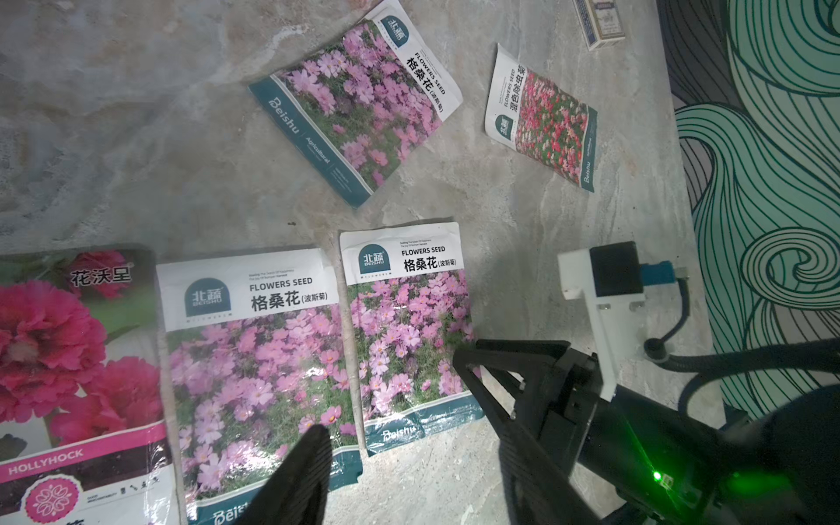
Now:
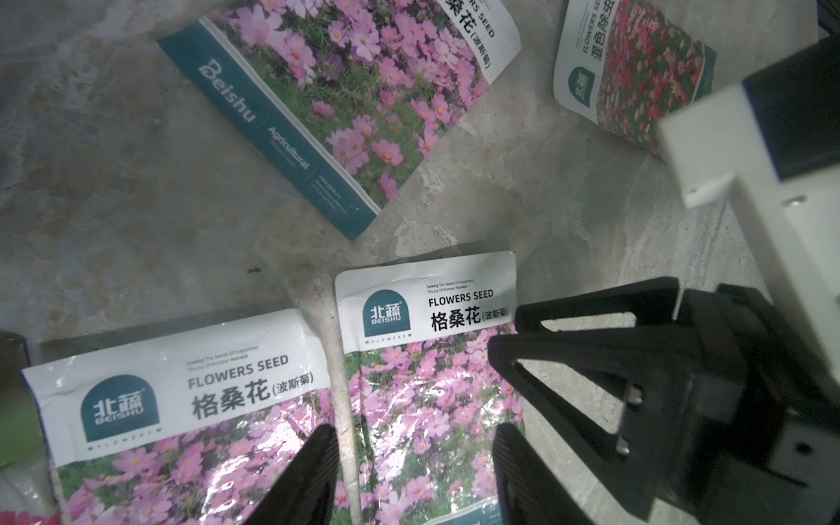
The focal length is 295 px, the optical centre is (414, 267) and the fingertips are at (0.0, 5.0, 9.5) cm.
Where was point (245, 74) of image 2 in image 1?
[294, 106]
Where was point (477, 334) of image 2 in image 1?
[435, 275]
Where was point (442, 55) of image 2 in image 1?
[412, 103]
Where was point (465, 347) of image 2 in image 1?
[428, 283]
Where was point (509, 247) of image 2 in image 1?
[455, 221]
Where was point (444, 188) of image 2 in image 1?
[414, 184]
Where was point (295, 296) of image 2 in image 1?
[316, 243]
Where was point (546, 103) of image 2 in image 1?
[481, 135]
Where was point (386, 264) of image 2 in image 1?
[374, 229]
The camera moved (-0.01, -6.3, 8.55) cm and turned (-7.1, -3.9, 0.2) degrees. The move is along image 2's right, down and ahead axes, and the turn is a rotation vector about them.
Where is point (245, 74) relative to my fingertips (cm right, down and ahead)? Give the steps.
Same point in image 1: (294, 106)
Lens distortion: small
Without the rotation = (294, 106) rotated by (7.1, 3.9, -0.2) degrees = (308, 60)
Parallax in x = 308 − 245 = 63 px
Pixels from centre = 308 − 414 = -106 px
Depth = (focal length × move right − pixels from centre × move ahead) ÷ parallax = (295 × (-0.01) − (-106) × 8.55) ÷ 63 = (-2.95 − (-906.3)) ÷ 63 = 903.35 ÷ 63 = 14.3 cm
Right of the camera ≈ -8.2 cm
Down from the camera ≈ -8.8 cm
Offset = (right, down, depth) − fingertips = (-8.2, -8.8, 14.3) − (0.0, 5.0, 9.5) = (-8.2, -13.8, 4.8) cm
Would the fingertips close on that exact spot? no
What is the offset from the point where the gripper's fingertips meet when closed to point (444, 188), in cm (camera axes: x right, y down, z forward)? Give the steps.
Same point in image 1: (414, 184)
Lens distortion: small
Without the rotation = (414, 184) rotated by (7.1, 3.9, -0.2) degrees = (434, 143)
Parallax in y = 143 − 188 = -45 px
Pixels from centre = 143 − 267 = -124 px
Depth = (focal length × move down − pixels from centre × move ahead) ÷ parallax = (295 × (-6.3) − (-124) × 8.55) ÷ (-45) = (-1858.5 − (-1060.2)) ÷ (-45) = -798.3 ÷ (-45) = 17.7 cm
Right of the camera ≈ 1.8 cm
Down from the camera ≈ -4.5 cm
Offset = (right, down, depth) − fingertips = (1.8, -4.5, 17.7) − (0.0, 5.0, 9.5) = (1.8, -9.5, 8.2) cm
Would the fingertips close on that exact spot? no
